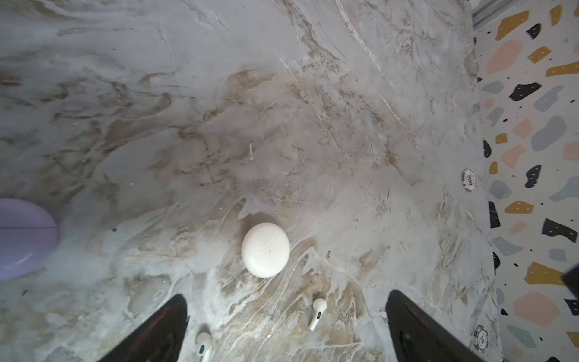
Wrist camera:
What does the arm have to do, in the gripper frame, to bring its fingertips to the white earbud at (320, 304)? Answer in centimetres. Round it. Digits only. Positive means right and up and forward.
+4, -12, +9
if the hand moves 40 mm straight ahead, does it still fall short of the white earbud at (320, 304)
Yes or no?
Yes
